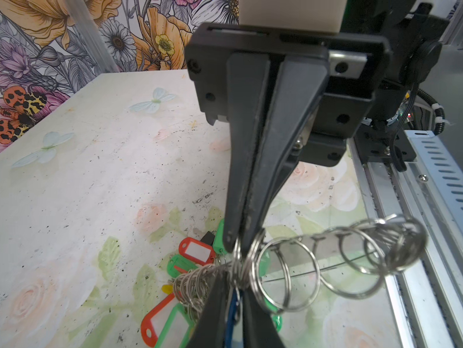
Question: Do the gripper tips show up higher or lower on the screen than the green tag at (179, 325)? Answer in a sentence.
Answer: The gripper tips are higher in the photo.

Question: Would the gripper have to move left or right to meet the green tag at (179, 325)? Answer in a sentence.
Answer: The side of the gripper that the green tag at (179, 325) is on is the left.

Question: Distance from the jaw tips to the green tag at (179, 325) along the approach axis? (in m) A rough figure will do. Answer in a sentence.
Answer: To be level with the green tag at (179, 325), the gripper must still advance 0.05 meters.

